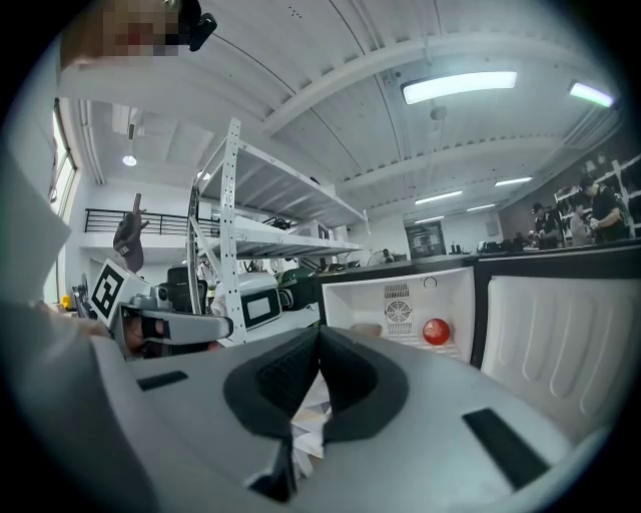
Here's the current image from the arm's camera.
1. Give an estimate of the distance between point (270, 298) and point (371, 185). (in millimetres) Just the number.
3239
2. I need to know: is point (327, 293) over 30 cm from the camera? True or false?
True
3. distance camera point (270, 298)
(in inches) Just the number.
28.9
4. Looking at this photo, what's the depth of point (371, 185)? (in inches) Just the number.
122.1
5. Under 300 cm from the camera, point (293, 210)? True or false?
True
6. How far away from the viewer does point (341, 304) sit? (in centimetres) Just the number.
49.0
